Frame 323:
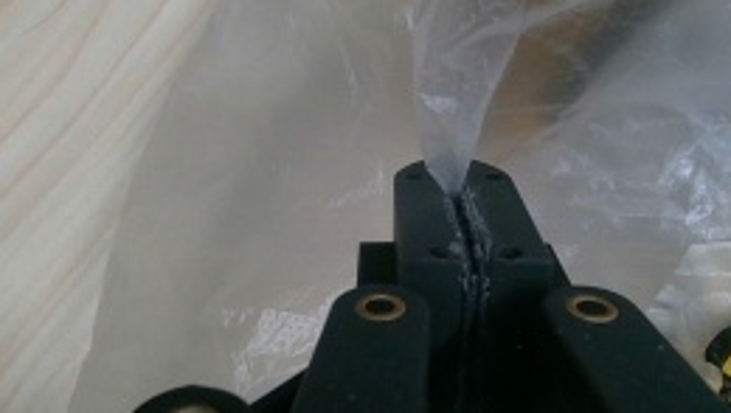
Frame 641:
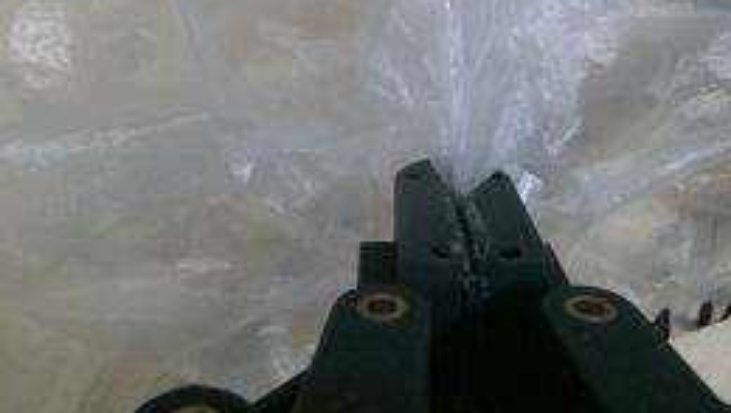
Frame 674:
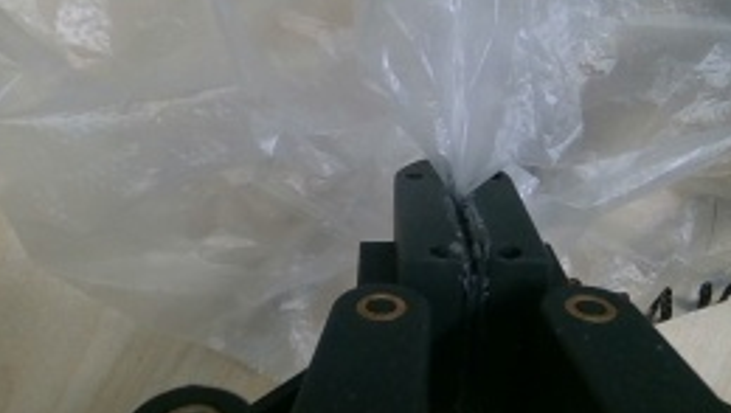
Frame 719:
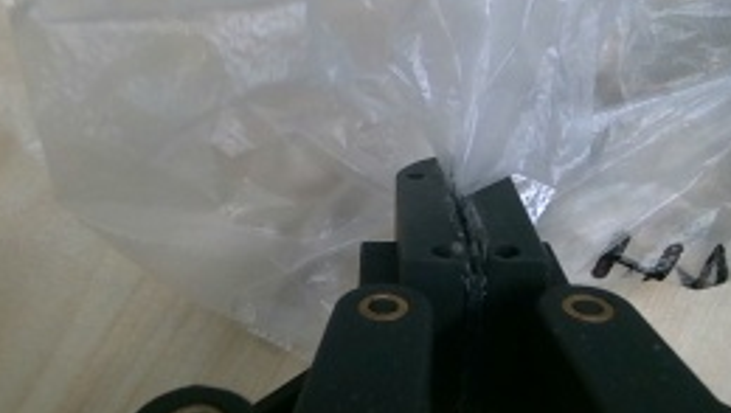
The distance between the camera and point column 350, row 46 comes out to 106 millimeters.
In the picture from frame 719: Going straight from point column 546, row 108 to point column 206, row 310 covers 65 millimeters.
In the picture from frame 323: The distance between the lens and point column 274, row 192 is 212 millimeters.
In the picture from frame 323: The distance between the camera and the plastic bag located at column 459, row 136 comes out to 125 millimeters.
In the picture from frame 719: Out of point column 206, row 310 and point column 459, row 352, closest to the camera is point column 459, row 352.
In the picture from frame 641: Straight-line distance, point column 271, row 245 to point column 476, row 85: 45 millimeters.
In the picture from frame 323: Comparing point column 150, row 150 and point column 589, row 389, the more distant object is point column 150, row 150.
